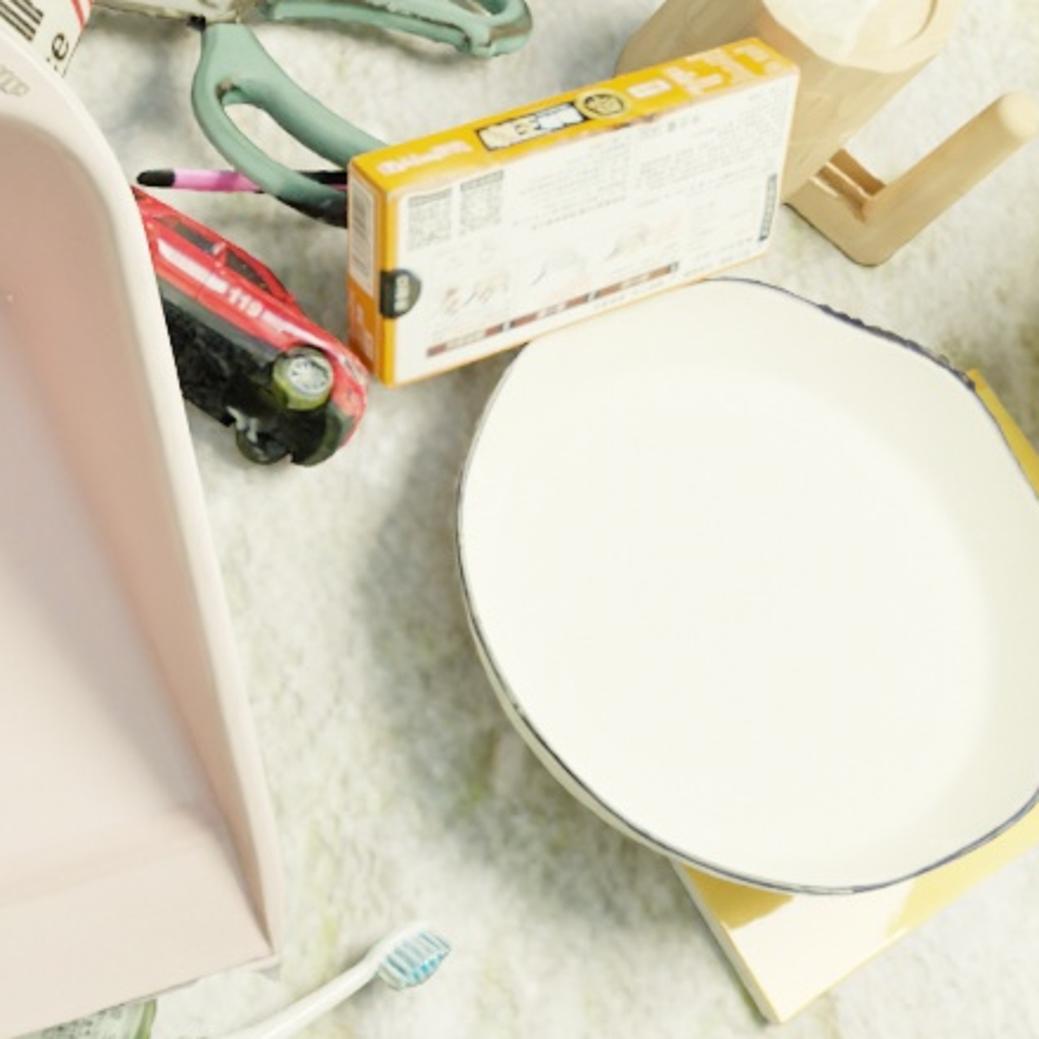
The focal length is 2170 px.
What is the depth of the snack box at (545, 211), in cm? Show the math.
Edge pixels: (346, 279), (789, 142)
Real size ≈ 14.7 cm
Size in pixels = √((789 − 346)² + (279 − 142)²) = 464 px
Distance from the camera = focal length × real size / size in pixels = 2170 × 14.7 / 464 = 68.7 cm
